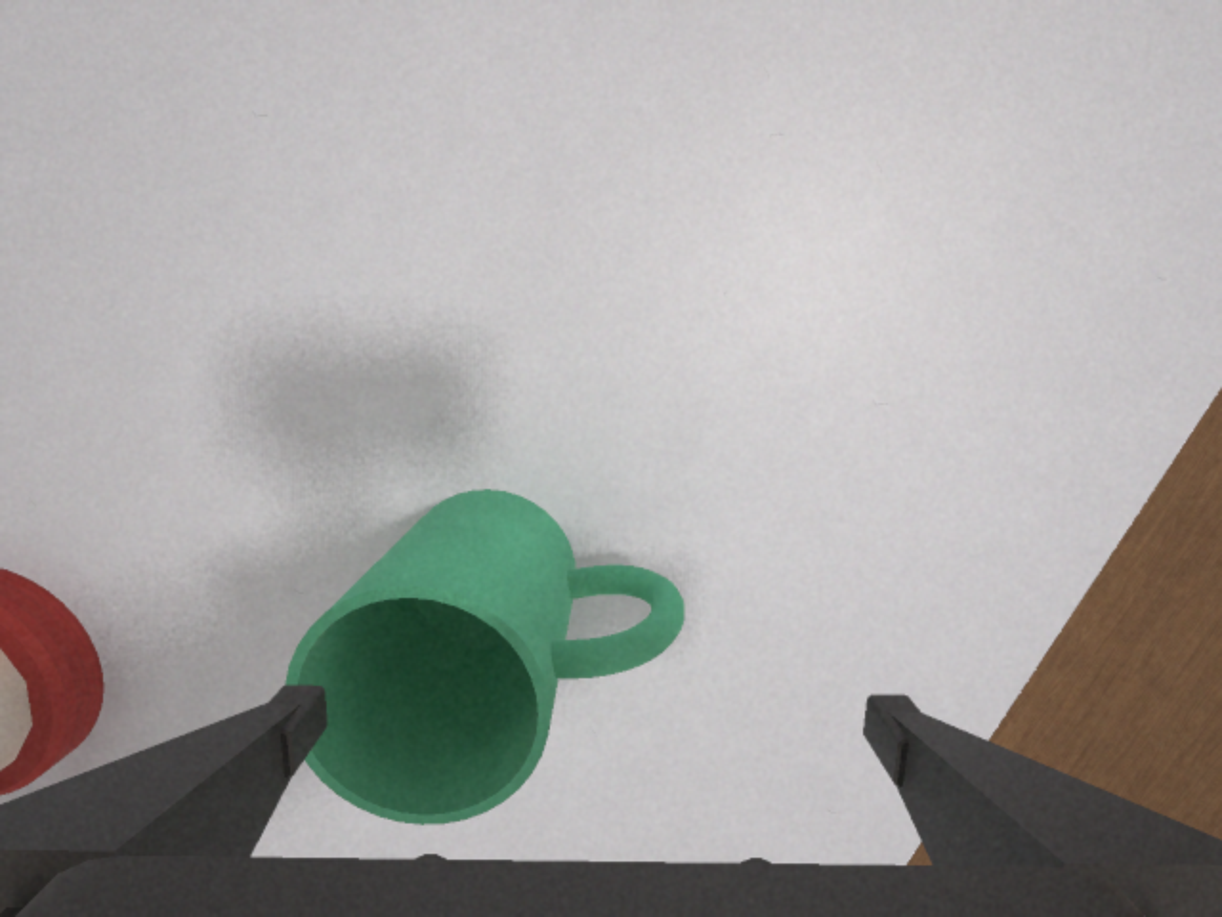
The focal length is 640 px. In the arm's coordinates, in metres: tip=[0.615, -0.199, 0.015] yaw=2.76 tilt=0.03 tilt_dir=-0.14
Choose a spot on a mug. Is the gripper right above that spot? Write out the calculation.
Mug: pixel (451, 675)
Where the gripper would land: (609, 525)
Gap right in the image: about -0.054 m
Gap up in the image: about -0.049 m
Image right, in the arm's axes = (cos(yaw), sin(yaw)) = (cos(2.76), sin(2.76)) = (-0.928, 0.372)
Image up, in the arm's axes = (-sin(yaw), cos(yaw)) = (-0.372, -0.928)
Move = gap right * image right + gap up * image up = -0.054 * (-0.928, 0.372) + (-0.049) * (-0.372, -0.928) = (0.068, 0.025) m
New position = tip + move = (0.615, -0.199) + (0.068, 0.025) = (0.683, -0.174) m
Length of the move = sqrt(0.068^2 + 0.025^2) = 0.072 m
Lined up (within 0.02 m)? 0.072 >= 0.02, so no
